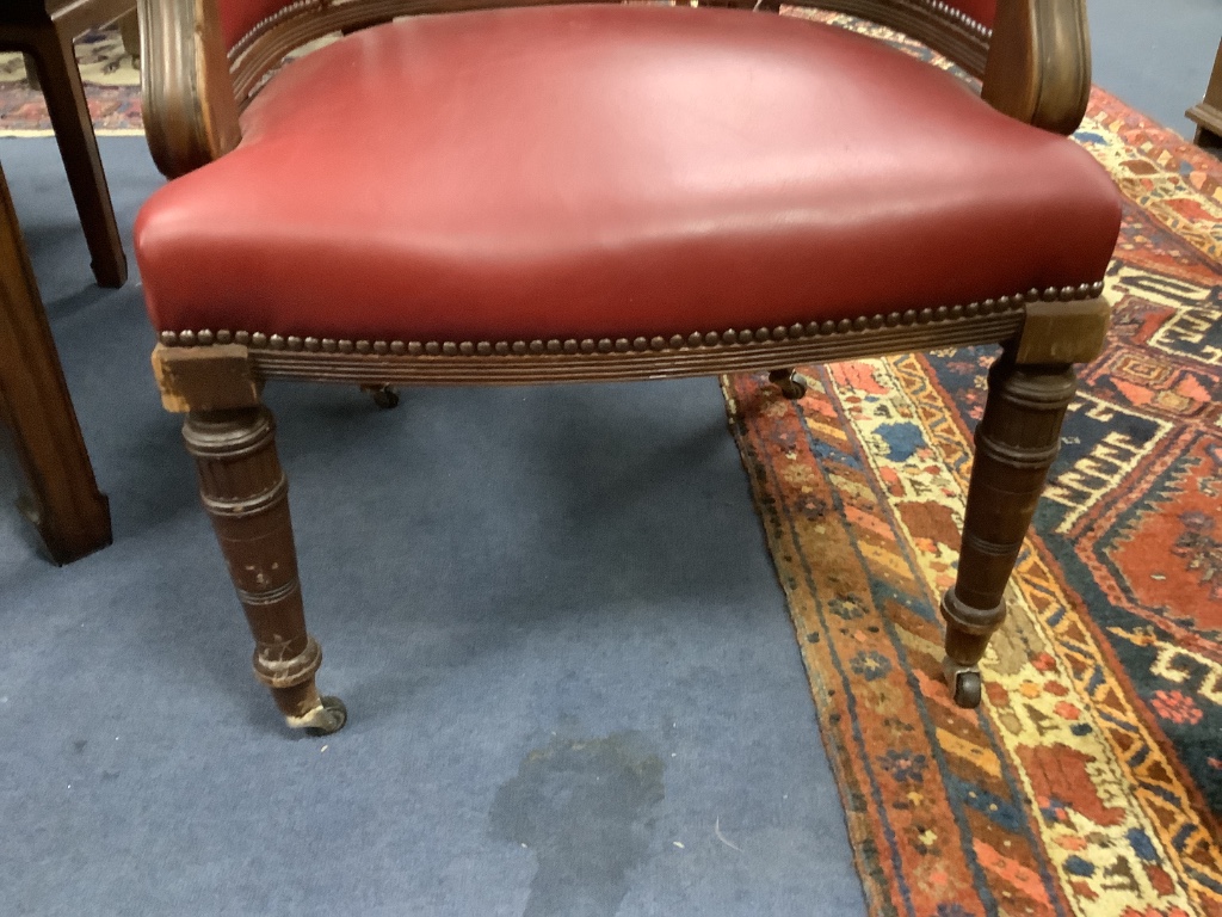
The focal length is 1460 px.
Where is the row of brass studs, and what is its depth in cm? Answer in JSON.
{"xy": [637, 348], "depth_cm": 92.3}
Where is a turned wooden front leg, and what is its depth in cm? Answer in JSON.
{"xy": [248, 517], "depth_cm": 97.9}
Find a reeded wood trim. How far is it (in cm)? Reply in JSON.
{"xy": [623, 356], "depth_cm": 92.7}
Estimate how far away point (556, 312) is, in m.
0.899
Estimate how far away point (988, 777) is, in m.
1.086
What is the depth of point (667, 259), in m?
0.887
